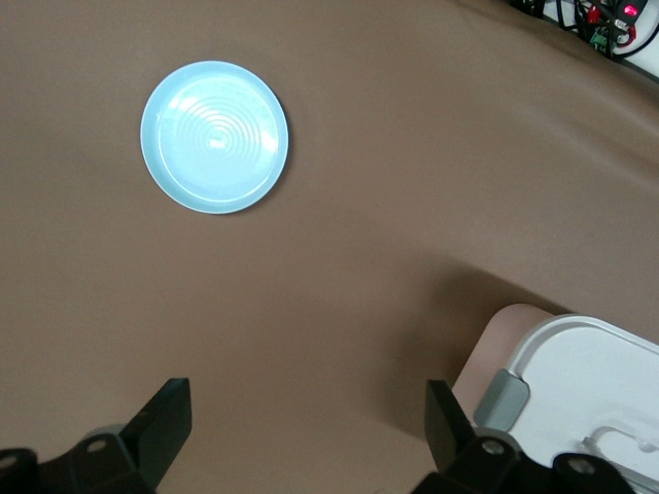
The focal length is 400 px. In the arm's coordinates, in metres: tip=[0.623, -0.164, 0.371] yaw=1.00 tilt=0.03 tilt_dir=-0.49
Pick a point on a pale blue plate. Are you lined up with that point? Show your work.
Pale blue plate: pixel (213, 136)
Going straight down, the gripper lands at: (324, 264)
Error right in the image: about -0.137 m
Error up in the image: about 0.170 m
Image right, in the arm's axes = (cos(yaw), sin(yaw)) = (cos(1.00), sin(1.00)) = (0.540, 0.841)
Image up, in the arm's axes = (-sin(yaw), cos(yaw)) = (-0.841, 0.540)
Move = error right * image right + error up * image up = -0.137 * (0.540, 0.841) + 0.170 * (-0.841, 0.540) = (-0.217, -0.023) m
New position = tip + move = (0.623, -0.164) + (-0.217, -0.023) = (0.406, -0.187) m
Distance to move = sqrt((-0.217)^2 + (-0.023)^2) = 0.218 m
Lined up (within 0.02 m)? 0.218 >= 0.02, so no
